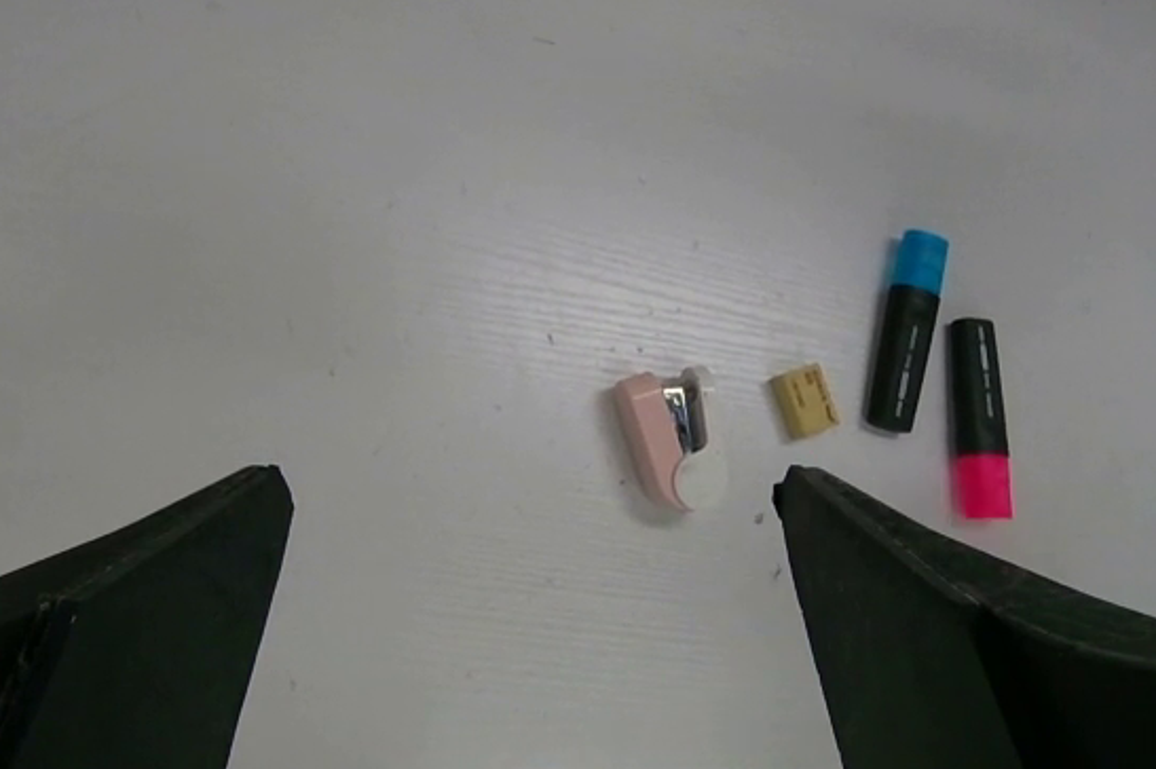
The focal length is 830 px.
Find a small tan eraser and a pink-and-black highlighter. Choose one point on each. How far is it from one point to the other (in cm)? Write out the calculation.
Small tan eraser: at (802, 391), depth: about 39.5 cm
Pink-and-black highlighter: at (979, 444), depth: about 41.7 cm
Offset across the image: about 10.0 cm
Depth offset = 41.7 - 39.5 = 2.2 cm
Total distance = sqrt(offset across the image^2 + depth offset^2) = sqrt(10.0^2 + 2.2^2) = 10.2 cm
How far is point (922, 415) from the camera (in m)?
0.425
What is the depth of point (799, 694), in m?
0.386
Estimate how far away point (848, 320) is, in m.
0.422
